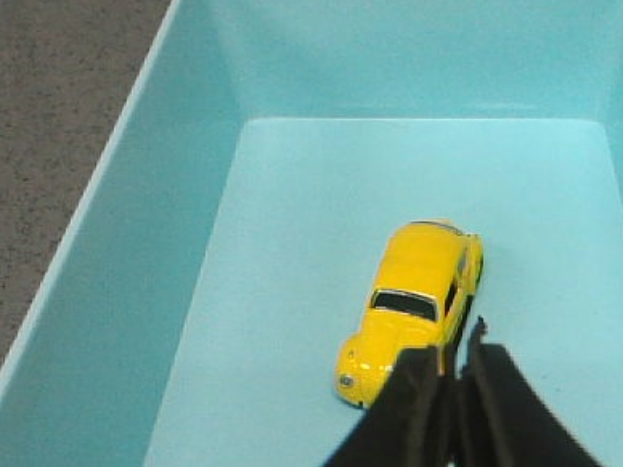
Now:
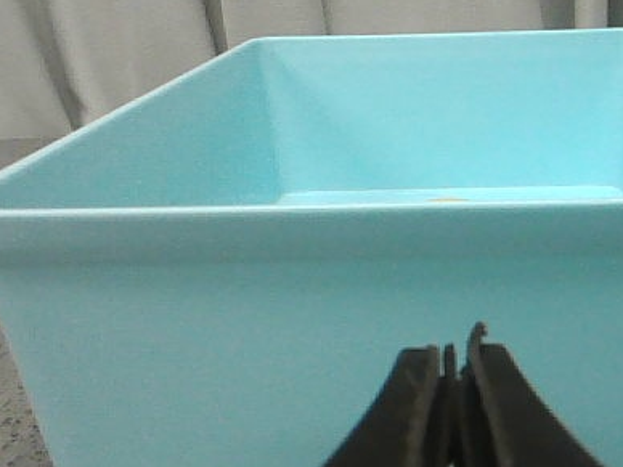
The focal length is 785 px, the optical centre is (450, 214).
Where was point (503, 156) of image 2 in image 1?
[481, 87]
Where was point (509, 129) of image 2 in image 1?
[489, 62]
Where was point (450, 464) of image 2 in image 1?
on the gripper
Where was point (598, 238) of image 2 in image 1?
out of view
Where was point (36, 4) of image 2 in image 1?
out of view
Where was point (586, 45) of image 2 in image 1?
out of view
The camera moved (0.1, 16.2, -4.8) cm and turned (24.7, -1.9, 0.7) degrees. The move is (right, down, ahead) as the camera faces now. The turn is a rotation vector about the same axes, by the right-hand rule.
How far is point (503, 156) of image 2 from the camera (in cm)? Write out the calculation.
Match in image 1: (481, 87)
Lens distortion: small
Without the rotation = (481, 87) rotated by (-24.7, 1.9, -0.7) degrees = (509, 431)
Disparity in y = 431 - 156 = 275 px
Pixels from centre = 431 - 214 = 217 px
Depth = (focal length × move down - pixels from centre × move ahead) / disparity = (785 × 16.2 - 217 × (-4.8)) / 275 = (12717 - (-1041.6)) / 275 = 13758.6 / 275 = 50.0 cm
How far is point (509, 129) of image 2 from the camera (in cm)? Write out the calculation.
Match in image 1: (489, 62)
Lens distortion: small
Without the rotation = (489, 62) rotated by (-24.7, 1.9, -0.7) degrees = (516, 405)
Disparity in y = 405 - 129 = 276 px
Pixels from centre = 405 - 214 = 191 px
Depth = (focal length × move down - pixels from centre × move ahead) / disparity = (785 × 16.2 - 191 × (-4.8)) / 276 = (12717 - (-916.8)) / 276 = 13633.8 / 276 = 49.4 cm
